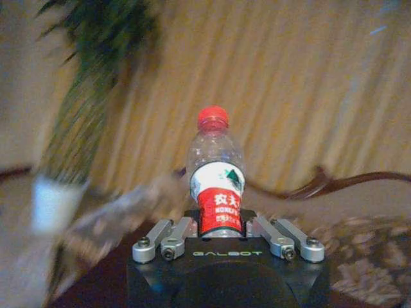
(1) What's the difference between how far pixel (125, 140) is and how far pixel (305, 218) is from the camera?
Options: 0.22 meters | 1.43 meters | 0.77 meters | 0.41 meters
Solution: 0.77 meters
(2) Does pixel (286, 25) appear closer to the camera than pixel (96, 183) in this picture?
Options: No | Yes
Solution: Yes
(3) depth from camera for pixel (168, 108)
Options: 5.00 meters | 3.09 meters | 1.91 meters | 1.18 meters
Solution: 1.91 meters
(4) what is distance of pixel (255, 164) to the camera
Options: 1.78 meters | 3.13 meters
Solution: 1.78 meters
